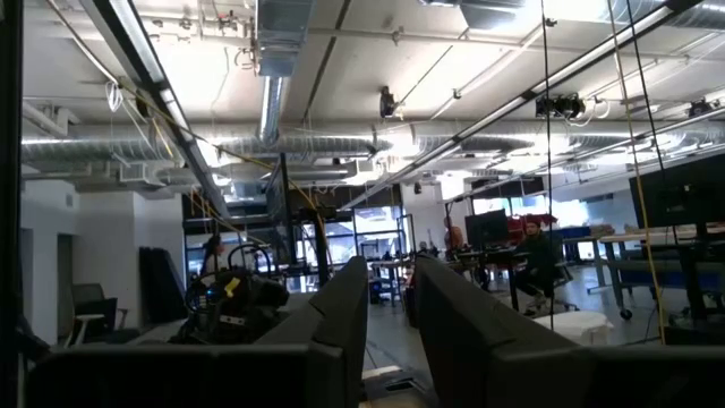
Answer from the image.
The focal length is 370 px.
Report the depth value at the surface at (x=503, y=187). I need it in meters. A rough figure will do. 5.3
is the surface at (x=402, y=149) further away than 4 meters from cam Yes
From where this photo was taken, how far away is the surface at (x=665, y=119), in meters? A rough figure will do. 4.6
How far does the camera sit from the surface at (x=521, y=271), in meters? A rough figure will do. 4.4
